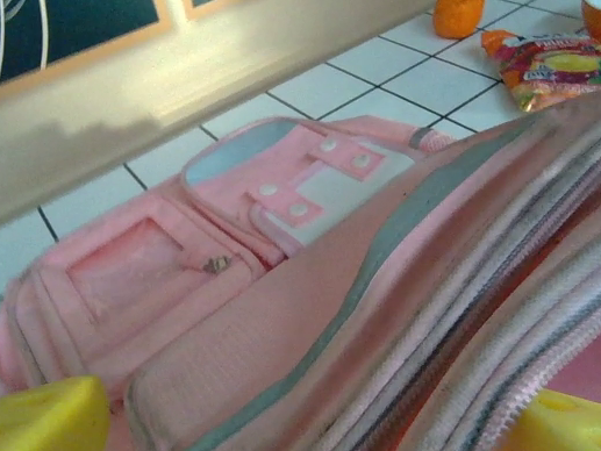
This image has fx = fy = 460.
Find out if the surface at (177, 105) is farther than 100 centimetres from the camera
Answer: No
Camera-to-surface at (119, 315) range?
Answer: Roughly 26.9 centimetres
From the camera, how far is the surface at (402, 47)?
Answer: Roughly 63.6 centimetres
Calculate the distance from the surface at (159, 442) to the surface at (177, 105).
Answer: Roughly 43.9 centimetres
From where this photo was taken, how far away is the surface at (159, 442)?
Answer: Roughly 20.0 centimetres
How much is the distance from the surface at (119, 315) to the surface at (402, 47)?
Answer: Roughly 53.3 centimetres
